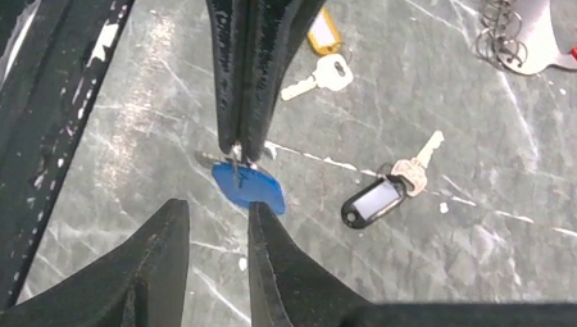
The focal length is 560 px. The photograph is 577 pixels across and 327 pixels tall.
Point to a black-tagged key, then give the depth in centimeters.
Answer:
(378, 203), 38.6 centimeters

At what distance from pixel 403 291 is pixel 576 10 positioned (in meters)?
0.254

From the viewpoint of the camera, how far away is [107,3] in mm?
403

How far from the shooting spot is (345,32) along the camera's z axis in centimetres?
41.7

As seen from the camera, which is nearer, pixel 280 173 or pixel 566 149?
pixel 280 173

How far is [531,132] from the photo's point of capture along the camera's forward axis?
414 millimetres

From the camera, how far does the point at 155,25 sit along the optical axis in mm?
404

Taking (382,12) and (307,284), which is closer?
(307,284)

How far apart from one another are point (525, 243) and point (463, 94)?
111mm

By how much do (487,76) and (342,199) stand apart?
14.4 centimetres

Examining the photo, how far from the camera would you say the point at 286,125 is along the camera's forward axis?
0.396m

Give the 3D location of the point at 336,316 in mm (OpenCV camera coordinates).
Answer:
(6, 21, 77)

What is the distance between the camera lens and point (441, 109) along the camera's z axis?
41.1 centimetres

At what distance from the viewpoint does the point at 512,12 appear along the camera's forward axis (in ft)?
1.414

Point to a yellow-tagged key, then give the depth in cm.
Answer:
(327,35), 41.0 cm

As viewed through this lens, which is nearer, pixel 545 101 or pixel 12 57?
pixel 12 57

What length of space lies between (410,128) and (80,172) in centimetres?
23.4

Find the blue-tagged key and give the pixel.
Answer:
[248, 187]

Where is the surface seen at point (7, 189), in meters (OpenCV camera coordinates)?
(-0.192, 0.018, 0.363)

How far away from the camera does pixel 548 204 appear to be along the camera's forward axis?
402mm
